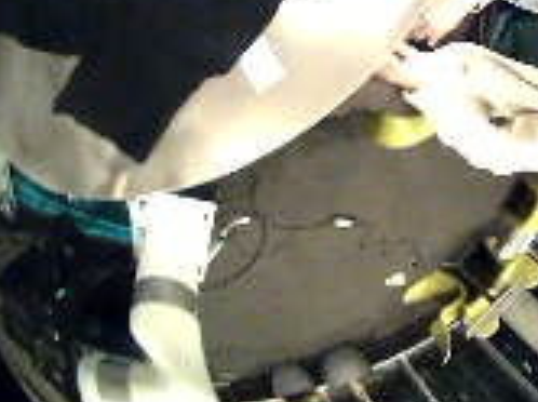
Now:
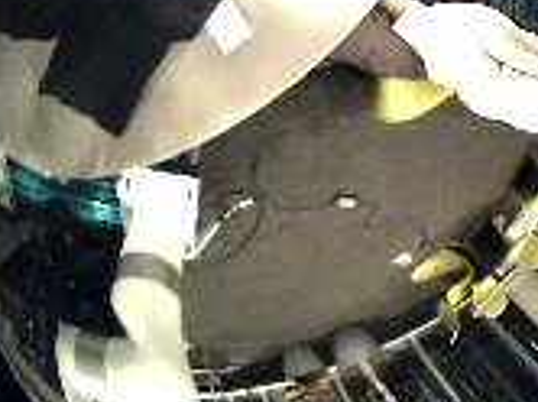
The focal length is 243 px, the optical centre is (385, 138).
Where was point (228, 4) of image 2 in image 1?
[263, 43]
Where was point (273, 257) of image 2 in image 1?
[268, 276]
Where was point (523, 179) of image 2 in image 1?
[515, 202]
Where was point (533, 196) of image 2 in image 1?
[525, 217]
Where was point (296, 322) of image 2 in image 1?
[291, 341]
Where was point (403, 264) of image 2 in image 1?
[396, 285]
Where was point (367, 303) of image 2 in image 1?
[360, 323]
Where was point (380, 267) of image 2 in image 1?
[374, 287]
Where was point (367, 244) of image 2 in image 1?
[363, 265]
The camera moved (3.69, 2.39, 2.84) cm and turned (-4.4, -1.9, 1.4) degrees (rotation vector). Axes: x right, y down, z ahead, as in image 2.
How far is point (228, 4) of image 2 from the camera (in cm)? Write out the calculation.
Match in image 1: (263, 43)
Lens distortion: too large to triangulate
Depth ≈ 20.9 cm
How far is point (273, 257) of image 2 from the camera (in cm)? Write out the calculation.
Match in image 1: (268, 276)
Lens distortion: too large to triangulate
Depth ≈ 137.7 cm
